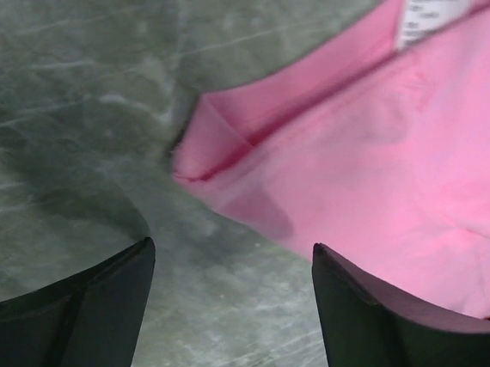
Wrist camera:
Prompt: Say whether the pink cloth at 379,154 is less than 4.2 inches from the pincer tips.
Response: Yes

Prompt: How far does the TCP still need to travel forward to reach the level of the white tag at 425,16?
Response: 5.6 centimeters

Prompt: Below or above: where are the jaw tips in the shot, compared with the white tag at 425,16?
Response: Below

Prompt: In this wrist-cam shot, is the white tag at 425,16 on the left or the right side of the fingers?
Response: Right

